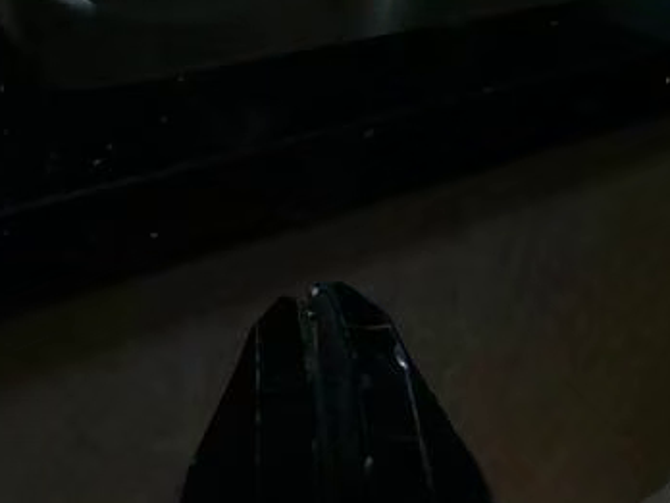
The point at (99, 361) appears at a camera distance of 34.1cm.
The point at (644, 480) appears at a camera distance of 102.0cm.
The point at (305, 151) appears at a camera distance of 30.7cm.
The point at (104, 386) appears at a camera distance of 35.3cm.
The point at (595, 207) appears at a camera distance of 52.7cm.
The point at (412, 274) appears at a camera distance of 44.7cm.
